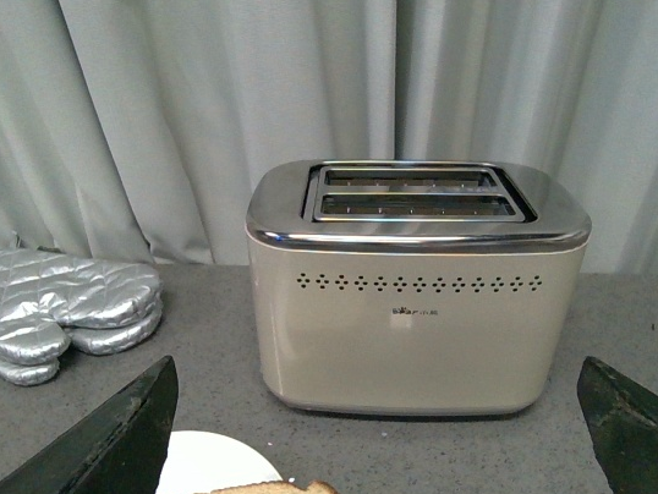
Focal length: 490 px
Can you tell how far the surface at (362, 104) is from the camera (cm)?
54.9
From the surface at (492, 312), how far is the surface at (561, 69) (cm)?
32.0
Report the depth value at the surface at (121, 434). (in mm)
75
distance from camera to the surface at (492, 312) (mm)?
347
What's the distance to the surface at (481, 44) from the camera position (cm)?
54.1
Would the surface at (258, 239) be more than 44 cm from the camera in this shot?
No
